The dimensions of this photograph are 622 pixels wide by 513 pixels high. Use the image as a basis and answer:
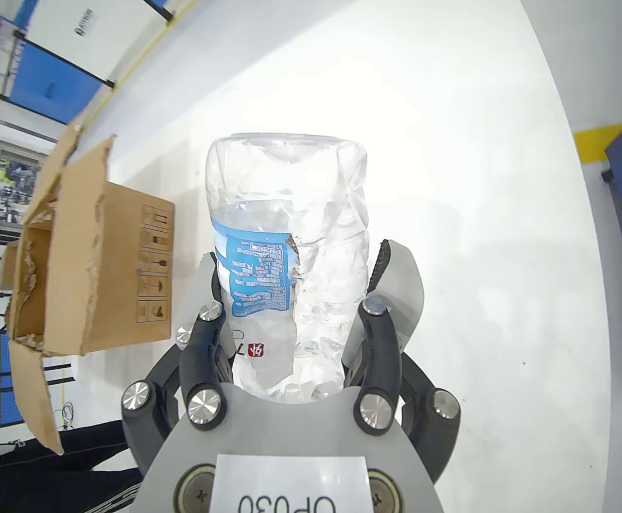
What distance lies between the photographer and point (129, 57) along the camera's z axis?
253.4cm

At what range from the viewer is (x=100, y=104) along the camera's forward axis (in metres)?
3.047

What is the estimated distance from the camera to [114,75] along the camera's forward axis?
107.87 inches

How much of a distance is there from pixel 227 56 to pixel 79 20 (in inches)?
80.83

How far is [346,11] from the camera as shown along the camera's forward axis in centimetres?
103.0

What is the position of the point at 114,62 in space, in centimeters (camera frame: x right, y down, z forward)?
(-208.4, -225.4, 258.7)

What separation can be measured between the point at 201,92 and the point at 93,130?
8.161 ft

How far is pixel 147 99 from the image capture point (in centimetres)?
217.7

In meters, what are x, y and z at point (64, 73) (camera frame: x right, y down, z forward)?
(-2.768, -2.222, 2.621)

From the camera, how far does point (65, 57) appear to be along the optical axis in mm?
2431

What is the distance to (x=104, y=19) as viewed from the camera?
2.118m

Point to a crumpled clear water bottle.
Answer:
[286,214]

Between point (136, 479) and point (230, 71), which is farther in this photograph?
point (230, 71)

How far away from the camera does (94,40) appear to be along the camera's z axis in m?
2.301

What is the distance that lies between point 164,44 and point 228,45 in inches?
46.10

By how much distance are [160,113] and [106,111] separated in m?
1.611
